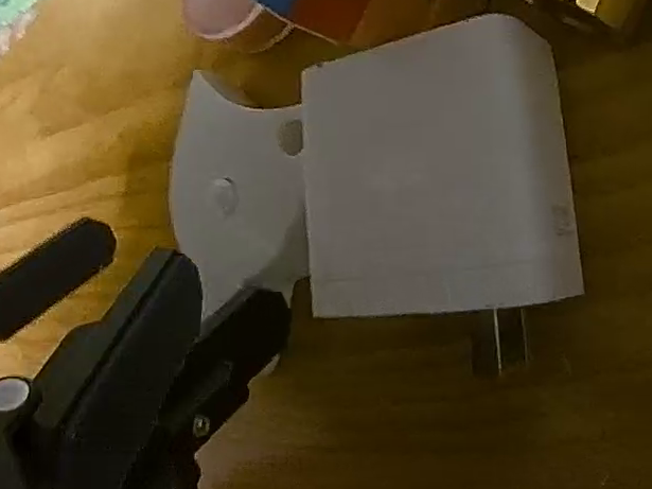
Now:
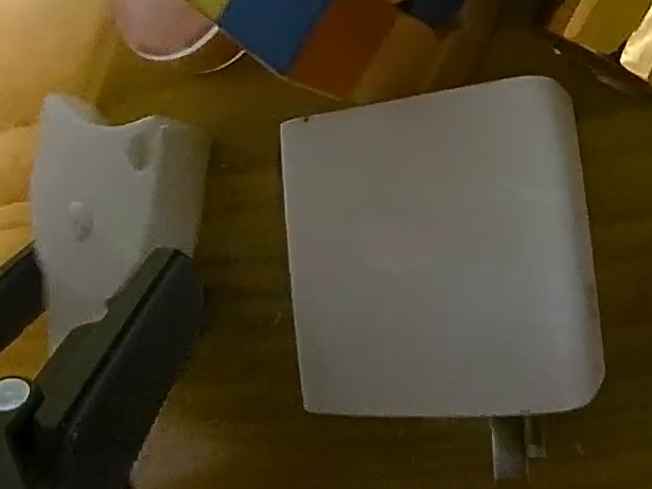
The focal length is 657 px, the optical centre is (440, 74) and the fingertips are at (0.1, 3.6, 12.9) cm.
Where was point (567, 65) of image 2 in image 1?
[539, 12]
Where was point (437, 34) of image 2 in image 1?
out of view
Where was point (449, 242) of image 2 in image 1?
[429, 157]
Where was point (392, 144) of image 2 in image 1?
[386, 81]
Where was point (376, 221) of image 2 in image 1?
[374, 144]
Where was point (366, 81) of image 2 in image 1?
[362, 27]
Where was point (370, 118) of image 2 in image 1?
[368, 60]
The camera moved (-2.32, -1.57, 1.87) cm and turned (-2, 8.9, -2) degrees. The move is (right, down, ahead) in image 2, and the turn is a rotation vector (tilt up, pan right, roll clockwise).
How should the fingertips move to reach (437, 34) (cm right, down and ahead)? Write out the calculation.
Match in image 1: out of view, so can't triangulate
Estimated depth: about 12.1 cm
Right of the camera = (x - centre x) * depth / focal length = (437 - 440) * 12.1 / 657 = -0.1 cm
Down from the camera = (y - centre y) * depth / focal length = (34 - 74) * 12.1 / 657 = -0.7 cm
From the fingertips = (right, down, depth) - fingertips = (-0.1, -0.7, 12.1) - (0.1, 3.6, 12.9) = (-0.2, -4.3, -0.8) cm
Between the fingers? no
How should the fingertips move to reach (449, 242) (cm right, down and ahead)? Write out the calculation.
Match in image 1: (429, 157)
Lens distortion: small
With the camera's turn undone = (429, 157) rotated by (2, -8.9, 2) degrees = (324, 133)
Shift in x = 324 - 449 = -125 px
Pixels from centre = 324 - 440 = -116 px
Depth = (focal length * move right - pixels from centre * move ahead) / shift = (657 * (-2.32) - (-116) * 1.87) / (-125) = (-1524.24 - (-216.92)) / (-125) = -1307.32 / (-125) = 10.5 cm
Right of the camera = (x - centre x) * depth / focal length = (449 - 440) * 10.5 / 657 = 0.1 cm
Down from the camera = (y - centre y) * depth / focal length = (242 - 74) * 10.5 / 657 = 2.7 cm
From the fingertips = (right, down, depth) - fingertips = (0.1, 2.7, 10.5) - (0.1, 3.6, 12.9) = (0.0, -0.9, -2.4) cm
Between the fingers? maybe
